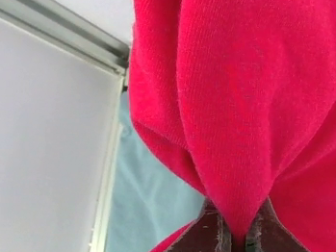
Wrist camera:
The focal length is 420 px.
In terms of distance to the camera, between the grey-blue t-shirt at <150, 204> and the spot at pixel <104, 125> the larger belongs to the spot at pixel <104, 125>.
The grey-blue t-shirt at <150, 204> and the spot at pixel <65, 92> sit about 17.3 cm from each other.
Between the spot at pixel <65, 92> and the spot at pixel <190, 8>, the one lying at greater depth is the spot at pixel <65, 92>.
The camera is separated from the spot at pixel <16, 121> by 44.0 cm.
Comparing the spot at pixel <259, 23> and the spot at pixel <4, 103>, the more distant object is the spot at pixel <4, 103>.
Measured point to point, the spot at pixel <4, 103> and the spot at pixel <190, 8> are 35.9 cm apart.
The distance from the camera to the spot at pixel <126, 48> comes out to 52.2 cm.
